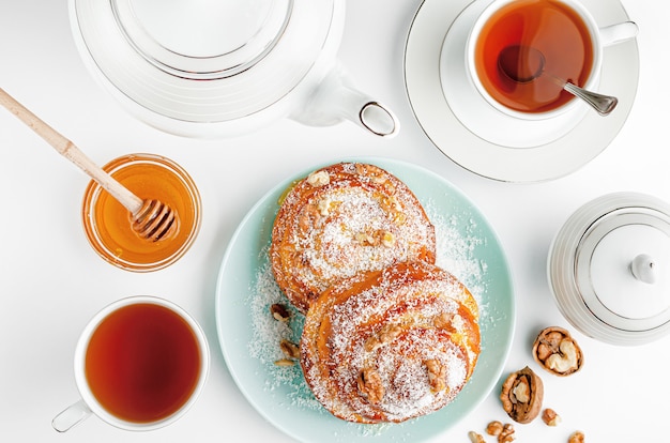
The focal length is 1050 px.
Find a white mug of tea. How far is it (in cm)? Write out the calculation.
Pixel: (137, 365)
Edge pixels: (56, 429), (195, 321)
Apparent size = √((195 − 56)² + (429 − 321)²) = 176 px
Real size ≈ 12.0 cm
Distance = focal length × real size / apparent size = 1050 × 12.0 / 176 = 71.6 cm
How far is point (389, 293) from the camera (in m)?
0.666
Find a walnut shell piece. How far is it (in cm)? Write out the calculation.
Pixel: (522, 395)
Edge pixels: (520, 422), (524, 367)
Apparent size = √((524 − 520)² + (422 − 367)²) = 55 px
Real size ≈ 3.9 cm
Distance = focal length × real size / apparent size = 1050 × 3.9 / 55 = 74.5 cm
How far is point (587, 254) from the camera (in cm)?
70.4
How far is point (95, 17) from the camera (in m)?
0.557
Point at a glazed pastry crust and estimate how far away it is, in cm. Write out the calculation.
Pixel: (391, 344)
Edge pixels: (305, 378), (476, 309)
Apparent size = √((476 − 305)² + (378 − 309)²) = 184 px
Real size ≈ 11.8 cm
Distance = focal length × real size / apparent size = 1050 × 11.8 / 184 = 67.3 cm
